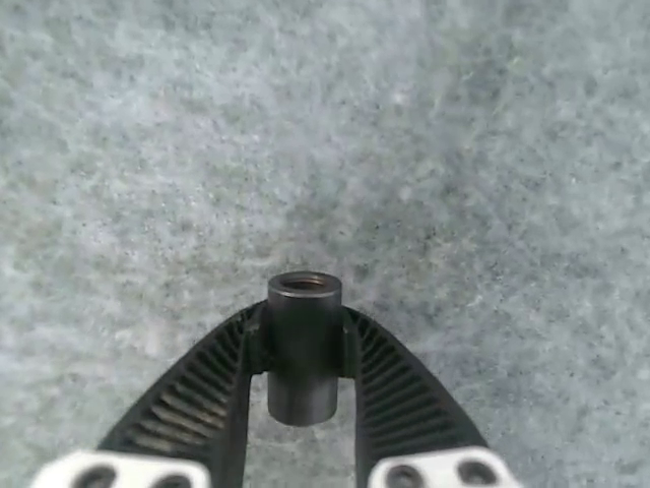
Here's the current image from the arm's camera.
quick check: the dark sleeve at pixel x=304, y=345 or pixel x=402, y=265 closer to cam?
The dark sleeve at pixel x=304, y=345.
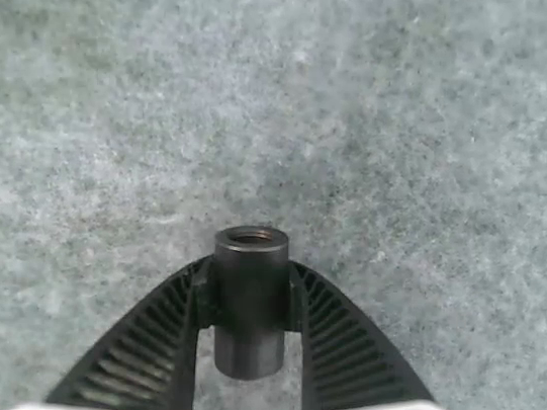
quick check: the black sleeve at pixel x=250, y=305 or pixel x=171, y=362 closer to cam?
Pixel x=171, y=362.
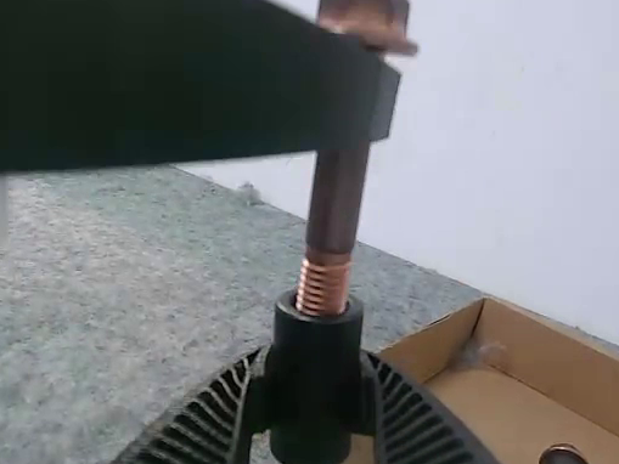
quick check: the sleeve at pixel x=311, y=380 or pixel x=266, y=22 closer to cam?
Pixel x=266, y=22.
